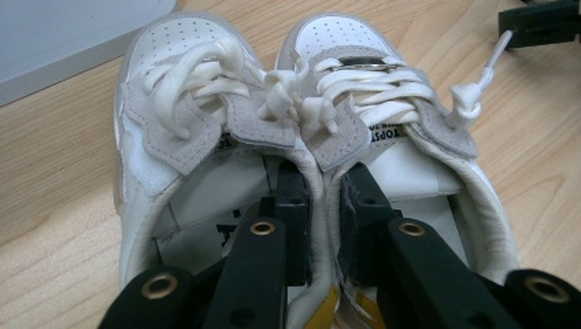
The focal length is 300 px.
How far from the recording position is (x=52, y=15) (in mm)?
171

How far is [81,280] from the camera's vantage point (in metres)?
0.127

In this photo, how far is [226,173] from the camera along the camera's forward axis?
0.096 meters

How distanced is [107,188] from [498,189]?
0.203 meters

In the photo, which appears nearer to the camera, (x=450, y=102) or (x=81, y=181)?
(x=81, y=181)

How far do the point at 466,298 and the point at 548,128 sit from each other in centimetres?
19.0

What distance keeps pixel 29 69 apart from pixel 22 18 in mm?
39

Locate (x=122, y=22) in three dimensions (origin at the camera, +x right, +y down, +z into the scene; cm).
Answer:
(-9.9, -8.3, 17.3)

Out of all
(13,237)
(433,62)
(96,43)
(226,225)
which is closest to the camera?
(226,225)

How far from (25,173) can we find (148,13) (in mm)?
110

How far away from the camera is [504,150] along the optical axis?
0.172 m

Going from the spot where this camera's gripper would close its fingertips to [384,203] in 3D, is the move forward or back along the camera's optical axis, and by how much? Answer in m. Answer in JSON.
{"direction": "back", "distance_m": 0.037}

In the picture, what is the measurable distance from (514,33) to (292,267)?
0.691ft

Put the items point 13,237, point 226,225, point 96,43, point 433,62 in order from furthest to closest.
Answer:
point 433,62
point 96,43
point 13,237
point 226,225

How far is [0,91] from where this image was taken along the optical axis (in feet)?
0.497

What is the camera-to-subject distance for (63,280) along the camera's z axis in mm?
127

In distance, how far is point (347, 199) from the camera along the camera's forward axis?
8.4 centimetres

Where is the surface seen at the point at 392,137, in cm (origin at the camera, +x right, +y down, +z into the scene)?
(3.4, -0.9, 10.1)

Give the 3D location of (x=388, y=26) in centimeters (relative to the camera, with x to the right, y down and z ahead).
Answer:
(6.8, -9.5, 20.4)

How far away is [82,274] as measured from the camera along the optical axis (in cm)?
12.8

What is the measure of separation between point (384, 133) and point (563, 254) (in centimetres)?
13.0

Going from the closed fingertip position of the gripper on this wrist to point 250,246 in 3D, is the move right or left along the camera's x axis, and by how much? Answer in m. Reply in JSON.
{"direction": "left", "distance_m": 0.018}

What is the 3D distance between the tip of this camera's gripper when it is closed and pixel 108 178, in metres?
0.105

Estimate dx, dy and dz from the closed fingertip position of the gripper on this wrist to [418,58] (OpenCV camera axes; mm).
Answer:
(75, -78, 81)

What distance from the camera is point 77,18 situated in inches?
6.75

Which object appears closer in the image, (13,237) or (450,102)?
(13,237)

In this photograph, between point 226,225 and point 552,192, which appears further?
point 552,192
